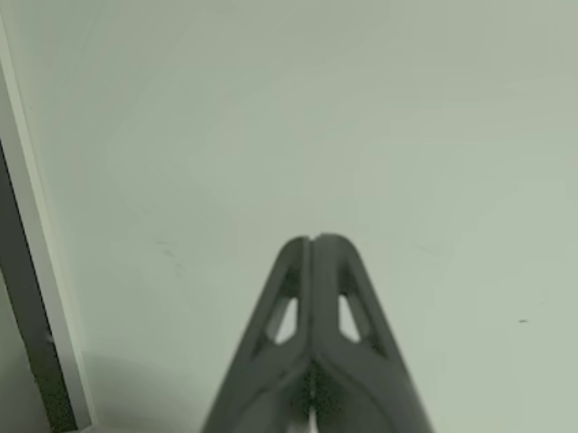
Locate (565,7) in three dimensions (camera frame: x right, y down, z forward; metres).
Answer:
(0.195, -0.148, 0.463)

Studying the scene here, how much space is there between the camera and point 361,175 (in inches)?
22.24

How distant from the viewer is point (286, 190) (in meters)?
0.584

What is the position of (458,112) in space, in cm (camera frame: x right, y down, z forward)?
(13.2, -8.1, 51.9)

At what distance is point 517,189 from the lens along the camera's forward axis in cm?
53.3

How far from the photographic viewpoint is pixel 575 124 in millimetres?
499

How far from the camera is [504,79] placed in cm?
49.9

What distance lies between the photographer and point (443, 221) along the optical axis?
1.850 ft

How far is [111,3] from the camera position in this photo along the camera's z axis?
567 millimetres

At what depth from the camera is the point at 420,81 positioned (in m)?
0.515

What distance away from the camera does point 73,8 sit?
0.580 m
